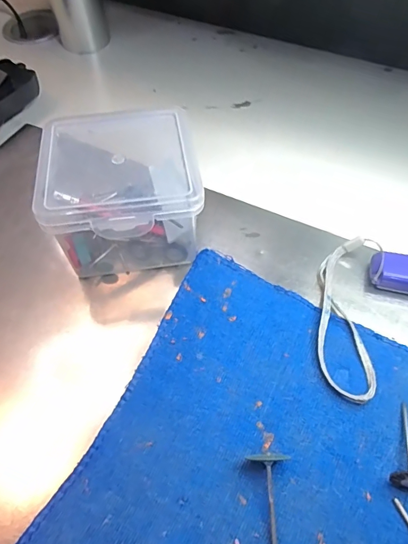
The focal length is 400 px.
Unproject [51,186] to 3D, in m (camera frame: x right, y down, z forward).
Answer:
(-0.082, -0.046, 0.219)

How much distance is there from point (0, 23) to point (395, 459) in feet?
1.74

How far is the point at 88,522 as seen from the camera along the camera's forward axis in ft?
0.60

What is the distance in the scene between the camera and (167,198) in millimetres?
216

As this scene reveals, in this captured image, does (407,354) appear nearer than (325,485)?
No

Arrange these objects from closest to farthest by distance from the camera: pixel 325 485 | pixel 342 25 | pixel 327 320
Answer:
1. pixel 325 485
2. pixel 327 320
3. pixel 342 25

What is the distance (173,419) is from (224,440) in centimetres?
2.9

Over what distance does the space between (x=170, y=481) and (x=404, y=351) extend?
0.480 feet

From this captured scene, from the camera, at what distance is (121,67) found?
1.355 feet

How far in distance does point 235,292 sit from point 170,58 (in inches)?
10.65

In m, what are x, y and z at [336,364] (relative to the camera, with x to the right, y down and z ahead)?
(0.074, 0.052, 0.226)

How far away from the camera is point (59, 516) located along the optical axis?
0.607 feet

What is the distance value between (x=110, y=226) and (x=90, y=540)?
152mm

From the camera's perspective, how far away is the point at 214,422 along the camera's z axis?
20.9cm

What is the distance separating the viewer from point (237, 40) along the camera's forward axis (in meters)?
0.42

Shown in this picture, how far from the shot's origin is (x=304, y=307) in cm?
24.5

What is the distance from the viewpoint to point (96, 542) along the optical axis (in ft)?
0.59

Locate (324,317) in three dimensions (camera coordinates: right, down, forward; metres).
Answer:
(0.069, 0.027, 0.234)

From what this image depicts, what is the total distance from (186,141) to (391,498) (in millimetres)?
216

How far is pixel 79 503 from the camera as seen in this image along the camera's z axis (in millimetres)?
189

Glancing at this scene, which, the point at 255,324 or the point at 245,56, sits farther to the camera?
the point at 245,56

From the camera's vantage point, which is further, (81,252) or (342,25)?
(342,25)

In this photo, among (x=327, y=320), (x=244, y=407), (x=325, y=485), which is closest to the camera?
(x=325, y=485)
